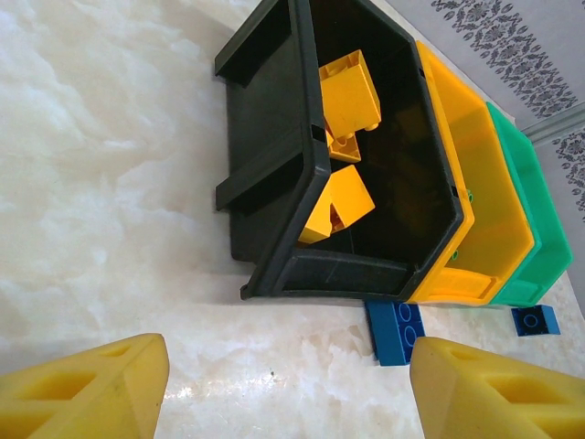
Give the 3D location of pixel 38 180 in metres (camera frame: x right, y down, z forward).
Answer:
(-0.100, -0.017, 0.144)

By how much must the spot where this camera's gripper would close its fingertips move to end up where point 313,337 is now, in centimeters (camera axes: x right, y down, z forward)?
(1.5, 3.3, 11.6)

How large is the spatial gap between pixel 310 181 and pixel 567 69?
73.4cm

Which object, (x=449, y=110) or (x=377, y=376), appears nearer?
(x=377, y=376)

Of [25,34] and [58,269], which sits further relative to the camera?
[25,34]

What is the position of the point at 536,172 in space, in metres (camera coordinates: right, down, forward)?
(0.267, -0.054, 0.380)

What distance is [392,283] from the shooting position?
0.212m

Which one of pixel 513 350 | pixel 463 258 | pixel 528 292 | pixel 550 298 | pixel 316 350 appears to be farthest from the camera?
pixel 550 298

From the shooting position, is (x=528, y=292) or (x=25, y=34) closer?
(x=25, y=34)

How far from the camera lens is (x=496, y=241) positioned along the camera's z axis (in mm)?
296

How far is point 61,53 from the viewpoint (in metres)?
0.166

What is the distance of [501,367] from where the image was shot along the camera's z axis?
2.87 inches

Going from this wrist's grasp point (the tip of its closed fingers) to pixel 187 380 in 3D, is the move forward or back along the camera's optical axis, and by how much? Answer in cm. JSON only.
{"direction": "forward", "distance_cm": 6.2}

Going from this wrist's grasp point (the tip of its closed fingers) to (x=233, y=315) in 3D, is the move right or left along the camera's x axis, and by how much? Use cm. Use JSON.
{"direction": "left", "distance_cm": 2.7}

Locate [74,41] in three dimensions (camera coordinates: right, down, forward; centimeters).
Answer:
(-10.3, -8.8, 17.2)

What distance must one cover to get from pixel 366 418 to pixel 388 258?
3.87 inches

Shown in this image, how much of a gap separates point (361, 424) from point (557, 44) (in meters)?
0.667

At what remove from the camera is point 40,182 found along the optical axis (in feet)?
0.472

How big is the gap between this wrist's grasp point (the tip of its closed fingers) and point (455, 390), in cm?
4.0

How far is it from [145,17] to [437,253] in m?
0.219

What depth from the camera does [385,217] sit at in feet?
0.785

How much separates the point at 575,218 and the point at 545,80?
0.277 m

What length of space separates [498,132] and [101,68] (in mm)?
316

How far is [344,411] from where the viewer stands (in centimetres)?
20.7

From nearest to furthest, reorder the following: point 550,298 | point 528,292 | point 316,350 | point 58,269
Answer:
1. point 58,269
2. point 316,350
3. point 528,292
4. point 550,298

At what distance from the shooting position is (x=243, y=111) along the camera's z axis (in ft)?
0.678

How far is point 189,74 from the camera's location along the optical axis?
0.701 feet
